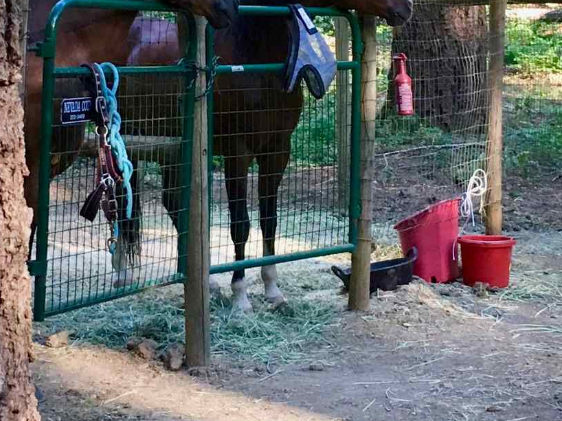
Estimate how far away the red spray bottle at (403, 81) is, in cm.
610.5
